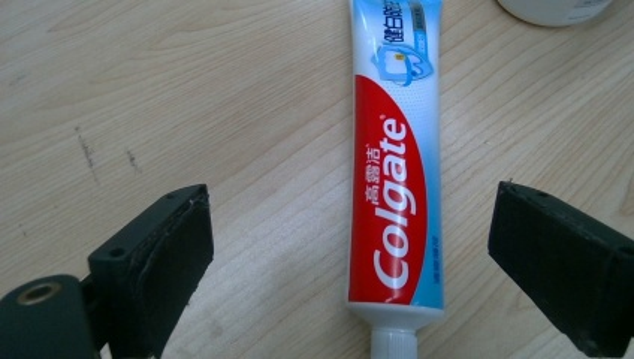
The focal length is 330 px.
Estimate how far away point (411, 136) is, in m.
0.139
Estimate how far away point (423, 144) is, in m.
0.140
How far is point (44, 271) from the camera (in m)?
0.159
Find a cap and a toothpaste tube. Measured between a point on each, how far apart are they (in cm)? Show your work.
Cap: at (395, 341), depth ≈ 11.7 cm
Toothpaste tube: at (395, 286), depth ≈ 11.5 cm
Difference across the image ≈ 2.1 cm
Depth difference = 11.7 − 11.5 = 0.2 cm
Total distance = √(difference across the image² + depth difference²) = √(2.1² + 0.2²) = 2.1 cm
